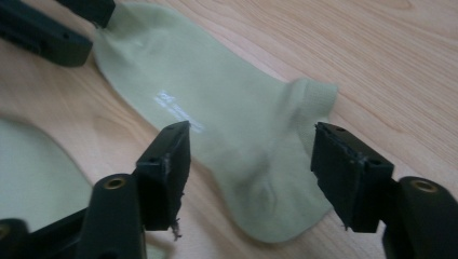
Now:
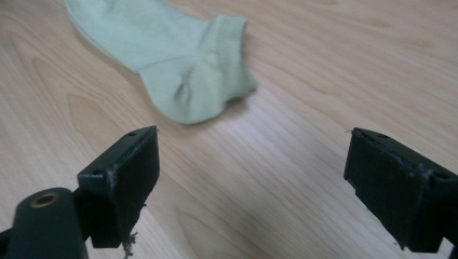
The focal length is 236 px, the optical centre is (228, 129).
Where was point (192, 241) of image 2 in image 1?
out of view
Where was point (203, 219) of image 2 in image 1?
out of view
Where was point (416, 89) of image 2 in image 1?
out of view
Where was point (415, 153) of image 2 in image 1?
on the gripper
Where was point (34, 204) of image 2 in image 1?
on the gripper
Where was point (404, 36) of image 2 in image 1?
out of view
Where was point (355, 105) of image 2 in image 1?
[440, 152]
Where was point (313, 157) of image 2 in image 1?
hidden
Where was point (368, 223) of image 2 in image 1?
out of view
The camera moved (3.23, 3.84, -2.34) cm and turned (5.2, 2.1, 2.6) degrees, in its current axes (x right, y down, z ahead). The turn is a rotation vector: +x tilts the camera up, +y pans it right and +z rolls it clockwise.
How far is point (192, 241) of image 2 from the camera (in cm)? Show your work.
Match in image 1: out of view, so can't triangulate
Estimated depth ≈ 13.1 cm
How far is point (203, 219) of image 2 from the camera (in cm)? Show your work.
Match in image 1: out of view, so can't triangulate
Estimated depth ≈ 13.6 cm
